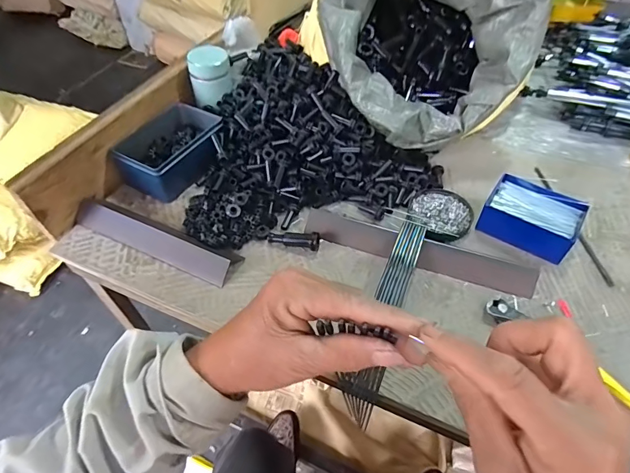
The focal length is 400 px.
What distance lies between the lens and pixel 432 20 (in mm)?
683

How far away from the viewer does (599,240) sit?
1.724 ft

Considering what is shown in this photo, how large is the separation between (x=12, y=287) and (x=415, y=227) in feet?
5.424

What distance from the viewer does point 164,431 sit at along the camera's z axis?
0.232 m

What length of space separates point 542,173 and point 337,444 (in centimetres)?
76.6

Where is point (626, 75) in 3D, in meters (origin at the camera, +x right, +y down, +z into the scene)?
(0.509, -0.263, 0.654)

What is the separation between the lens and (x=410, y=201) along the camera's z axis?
22.00 inches

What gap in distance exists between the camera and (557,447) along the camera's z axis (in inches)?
6.06

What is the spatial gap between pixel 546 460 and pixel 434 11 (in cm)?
71.3

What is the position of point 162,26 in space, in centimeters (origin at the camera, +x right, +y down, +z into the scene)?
(-93.5, -128.6, 245.8)

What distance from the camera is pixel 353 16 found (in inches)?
22.60

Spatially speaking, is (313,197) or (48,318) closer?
(313,197)

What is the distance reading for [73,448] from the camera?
0.225 m

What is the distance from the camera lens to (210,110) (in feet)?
2.192

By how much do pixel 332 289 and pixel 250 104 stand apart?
488 millimetres

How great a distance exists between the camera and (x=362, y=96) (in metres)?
0.563

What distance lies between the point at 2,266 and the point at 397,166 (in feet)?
5.134

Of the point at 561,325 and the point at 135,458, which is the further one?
the point at 135,458

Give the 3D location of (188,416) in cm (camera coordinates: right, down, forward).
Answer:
(-7.3, 10.4, 23.1)

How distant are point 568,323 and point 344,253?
13.74 inches

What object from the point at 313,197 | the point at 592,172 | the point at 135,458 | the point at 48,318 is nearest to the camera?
the point at 135,458

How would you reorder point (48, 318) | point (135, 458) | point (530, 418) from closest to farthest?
point (530, 418) < point (135, 458) < point (48, 318)

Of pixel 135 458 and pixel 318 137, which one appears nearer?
pixel 135 458
